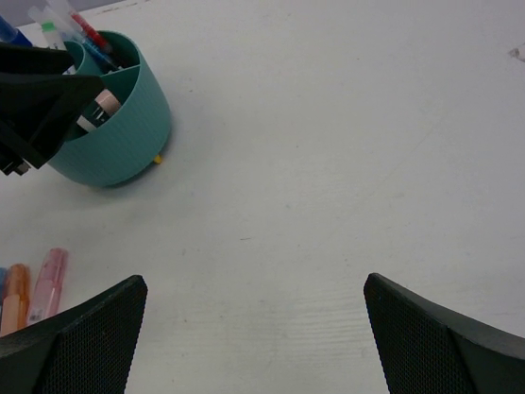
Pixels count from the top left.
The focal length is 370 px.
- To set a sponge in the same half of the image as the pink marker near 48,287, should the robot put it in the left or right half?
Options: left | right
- left
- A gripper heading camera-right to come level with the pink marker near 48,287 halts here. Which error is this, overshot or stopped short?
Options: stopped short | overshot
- overshot
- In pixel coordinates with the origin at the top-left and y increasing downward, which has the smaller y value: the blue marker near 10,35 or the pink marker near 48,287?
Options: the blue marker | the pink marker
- the blue marker
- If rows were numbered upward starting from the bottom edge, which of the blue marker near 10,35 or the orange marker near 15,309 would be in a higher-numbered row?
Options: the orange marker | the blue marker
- the blue marker
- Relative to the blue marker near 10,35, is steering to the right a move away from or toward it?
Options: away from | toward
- away from
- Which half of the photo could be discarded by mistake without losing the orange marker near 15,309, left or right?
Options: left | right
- right
